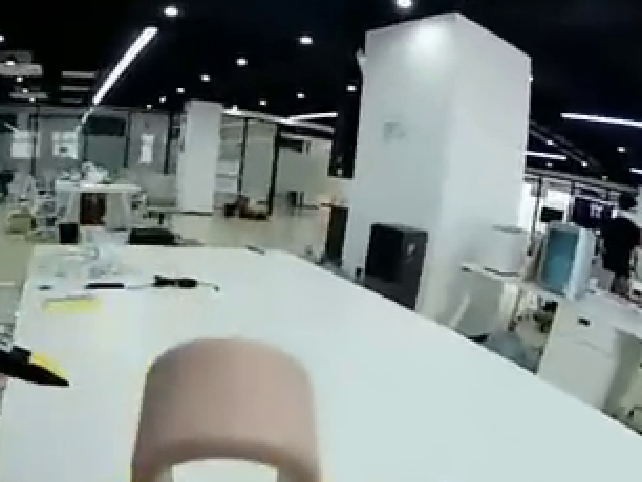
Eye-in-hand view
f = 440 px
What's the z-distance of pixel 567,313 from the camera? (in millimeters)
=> I'd say 2195 mm.
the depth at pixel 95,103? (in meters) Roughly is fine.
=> It's roughly 5.86 m from the lens.
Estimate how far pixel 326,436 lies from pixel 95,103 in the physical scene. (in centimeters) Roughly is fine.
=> Somewhere around 663 cm.
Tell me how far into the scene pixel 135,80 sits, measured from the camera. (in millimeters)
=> 6052 mm.
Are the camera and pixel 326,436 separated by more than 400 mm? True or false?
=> True.
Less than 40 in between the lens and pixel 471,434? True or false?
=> True.
